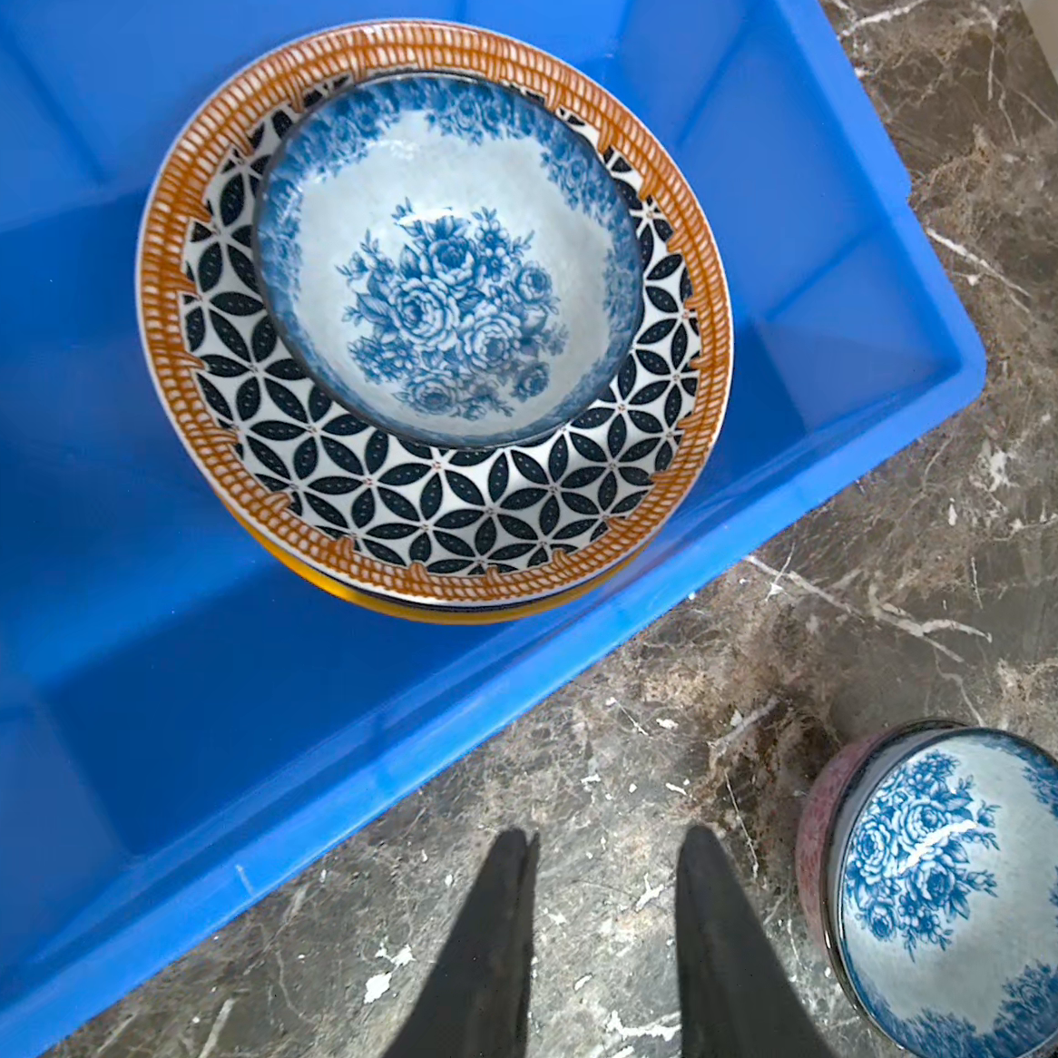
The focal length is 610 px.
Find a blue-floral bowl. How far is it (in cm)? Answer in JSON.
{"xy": [444, 227], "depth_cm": 22.7}
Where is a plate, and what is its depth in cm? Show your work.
Location: (426, 525)
Edge pixels: (205, 474), (665, 153)
Span in pixels = √((665 − 205)² + (474 − 153)²) = 561 px
Actual span ≈ 19.9 cm
Distance = focal length × actual span / span in pixels = 610 × 19.9 / 561 = 21.6 cm
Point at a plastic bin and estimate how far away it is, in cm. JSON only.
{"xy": [69, 721], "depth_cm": 21.0}
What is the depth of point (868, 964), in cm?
24.1
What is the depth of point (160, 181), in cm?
19.0
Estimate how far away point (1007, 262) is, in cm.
39.3
